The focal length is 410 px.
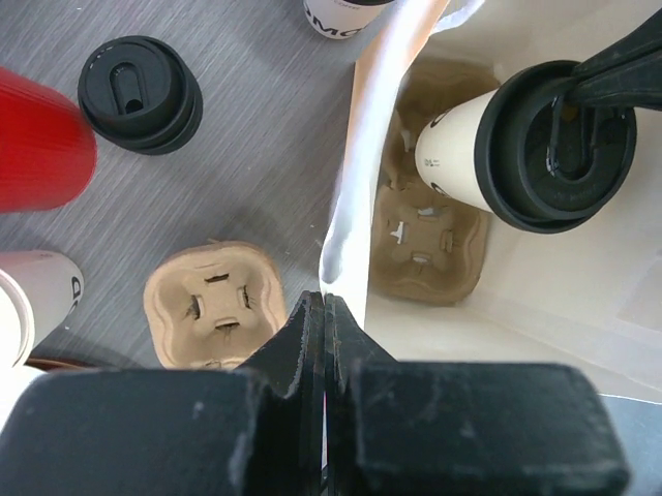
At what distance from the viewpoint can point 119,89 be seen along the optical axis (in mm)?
306

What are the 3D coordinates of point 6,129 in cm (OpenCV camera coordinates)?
(-18.3, -6.8, 22.6)

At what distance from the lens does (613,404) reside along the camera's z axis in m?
0.468

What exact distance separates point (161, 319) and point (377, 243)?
191 mm

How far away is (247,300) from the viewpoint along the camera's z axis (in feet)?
1.199

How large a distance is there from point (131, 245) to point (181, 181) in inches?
2.87

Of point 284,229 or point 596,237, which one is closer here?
point 596,237

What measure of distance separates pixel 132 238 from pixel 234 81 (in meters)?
0.166

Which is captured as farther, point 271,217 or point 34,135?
point 271,217

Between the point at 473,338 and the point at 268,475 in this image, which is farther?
the point at 473,338

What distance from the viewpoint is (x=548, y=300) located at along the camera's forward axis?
0.801ft

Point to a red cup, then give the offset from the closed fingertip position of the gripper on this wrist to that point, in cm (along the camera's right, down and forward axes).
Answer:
(37, 141), offset (-18.7, -8.9, 11.0)

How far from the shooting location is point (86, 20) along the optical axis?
1.087 ft

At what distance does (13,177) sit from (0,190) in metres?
0.011

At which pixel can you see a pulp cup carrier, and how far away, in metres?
(430,233), 0.384 metres

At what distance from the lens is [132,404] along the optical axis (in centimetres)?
3.2

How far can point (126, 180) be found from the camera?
0.354 metres

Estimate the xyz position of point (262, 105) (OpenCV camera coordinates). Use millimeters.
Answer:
(-63, -130, 364)

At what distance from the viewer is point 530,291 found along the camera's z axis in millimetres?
261
